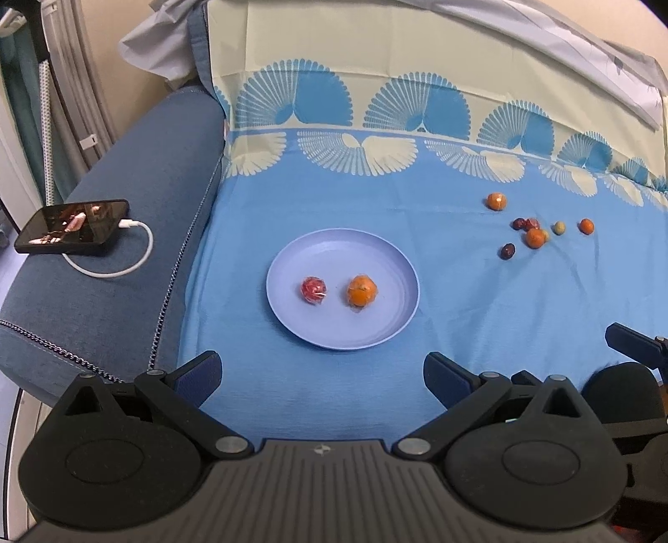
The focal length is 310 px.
Of the point at column 256, row 68 and the point at column 229, row 248, which sits deeper in the scene?
a. the point at column 229, row 248
b. the point at column 256, row 68
b
How far back from the lens is the point at column 444, row 422?
a. 68 millimetres
b. 112 millimetres
a
Which one is less deep in the scene, the point at column 258, row 401 or the point at column 361, row 59?
a. the point at column 258, row 401
b. the point at column 361, row 59
a
the camera and the point at column 206, row 433 more than 30 millimetres apart?
a. No
b. Yes
b
The point at column 421, row 358 — depth?
a. 357 millimetres
b. 181 millimetres
c. 702 millimetres
d. 92 millimetres
a
For the log: distance between the point at column 229, row 248 and the point at column 444, row 422?
a. 447 millimetres
b. 981 millimetres
a
Measure how far the point at column 258, row 401 and the point at column 421, row 358 are from each other.
a. 119 millimetres
b. 199 millimetres
b
